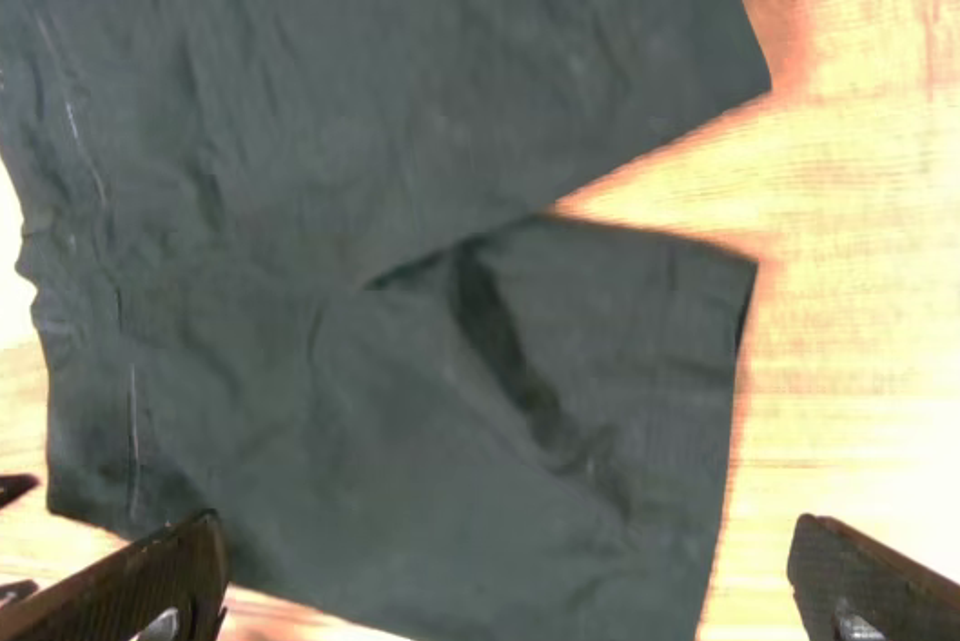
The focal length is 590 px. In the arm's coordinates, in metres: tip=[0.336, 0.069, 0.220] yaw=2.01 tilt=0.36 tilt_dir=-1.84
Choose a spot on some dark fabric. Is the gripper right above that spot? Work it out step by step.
Dark fabric: pixel (383, 362)
Spot straight below the gripper: (644, 309)
Gap right in the image ≈ -0.159 m
Gap up in the image ≈ -0.042 m
Image right, in the arm's axes = (cos(yaw), sin(yaw)) = (cos(2.01), sin(2.01)) = (-0.425, 0.905)
Image up, in the arm's axes = (-sin(yaw), cos(yaw)) = (-0.905, -0.425)
Move = gap right · image right + gap up · image up = -0.159 · (-0.425, 0.905) + (-0.042) · (-0.905, -0.425) = (0.106, -0.126) m
New position = tip + move = (0.336, 0.069) + (0.106, -0.126) = (0.442, -0.057) m
Distance to move = √(0.106² + (-0.126)²) = 0.165 m
Lined up (within 0.02 m)? 0.165 ≥ 0.02, so no
